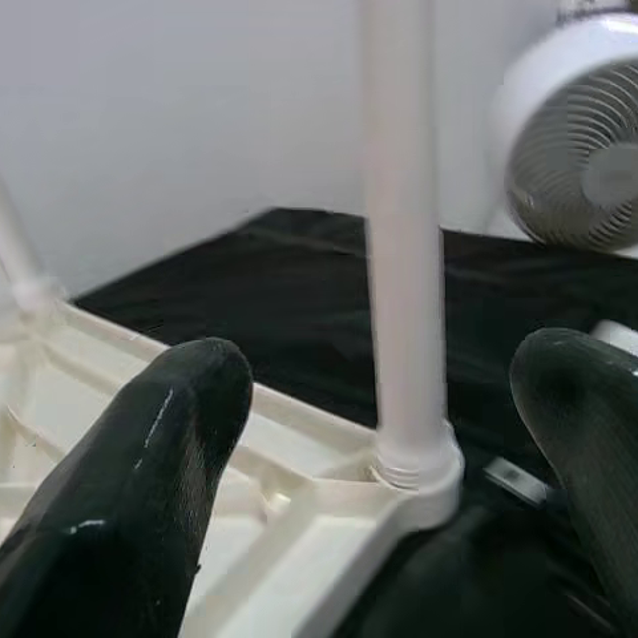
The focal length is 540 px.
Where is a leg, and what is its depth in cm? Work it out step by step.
Location: (402, 239)
Edges: (369, 264), (442, 262)
Apparent size = √((442 - 369)² + (264 - 262)²) = 73 px
Actual size ≈ 3.2 cm
Distance = focal length · actual size / apparent size = 540 · 3.2 / 73 = 23.7 cm
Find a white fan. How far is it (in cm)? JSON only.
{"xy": [612, 132], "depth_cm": 55.0}
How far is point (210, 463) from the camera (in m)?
0.082
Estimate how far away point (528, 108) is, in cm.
55.4
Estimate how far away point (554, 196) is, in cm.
59.9
